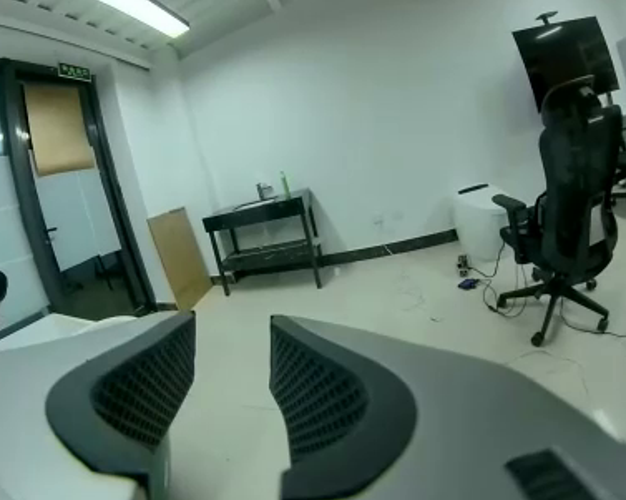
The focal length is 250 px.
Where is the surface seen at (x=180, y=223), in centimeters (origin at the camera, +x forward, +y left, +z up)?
(231.1, 134.2, 23.7)

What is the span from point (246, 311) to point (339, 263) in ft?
3.530

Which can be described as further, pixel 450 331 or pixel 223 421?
pixel 450 331

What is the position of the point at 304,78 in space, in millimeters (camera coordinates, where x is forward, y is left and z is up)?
(2056, -3, 1596)

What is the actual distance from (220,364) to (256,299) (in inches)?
32.62

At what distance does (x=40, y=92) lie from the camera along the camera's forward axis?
975mm

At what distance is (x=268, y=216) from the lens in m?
2.079

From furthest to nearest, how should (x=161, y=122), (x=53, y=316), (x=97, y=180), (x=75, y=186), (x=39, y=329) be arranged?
(x=161, y=122), (x=97, y=180), (x=75, y=186), (x=53, y=316), (x=39, y=329)

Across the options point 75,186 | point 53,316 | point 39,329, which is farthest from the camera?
point 75,186

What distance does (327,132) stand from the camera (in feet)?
7.313

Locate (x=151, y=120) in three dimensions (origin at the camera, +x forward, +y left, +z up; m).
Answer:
(1.960, 1.605, 1.302)

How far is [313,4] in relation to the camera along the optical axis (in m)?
1.754

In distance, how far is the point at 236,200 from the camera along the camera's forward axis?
2579 mm

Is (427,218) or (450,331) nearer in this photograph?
(450,331)

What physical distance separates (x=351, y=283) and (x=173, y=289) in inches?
63.62

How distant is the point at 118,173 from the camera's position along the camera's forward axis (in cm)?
179.0

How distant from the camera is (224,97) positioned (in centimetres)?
217.1

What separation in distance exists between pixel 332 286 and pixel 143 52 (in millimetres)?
3096

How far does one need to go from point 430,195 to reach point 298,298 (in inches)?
60.25

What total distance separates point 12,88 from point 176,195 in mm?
1853

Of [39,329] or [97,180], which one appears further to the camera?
[97,180]

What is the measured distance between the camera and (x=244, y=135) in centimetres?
230.9

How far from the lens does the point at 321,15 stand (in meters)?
1.800
